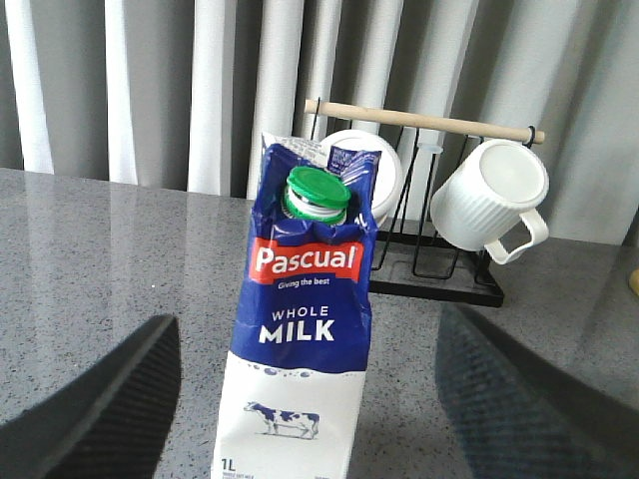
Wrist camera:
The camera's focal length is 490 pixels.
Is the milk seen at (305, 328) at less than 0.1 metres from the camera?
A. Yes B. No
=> B. No
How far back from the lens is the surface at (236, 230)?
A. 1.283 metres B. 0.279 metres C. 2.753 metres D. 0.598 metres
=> D. 0.598 metres
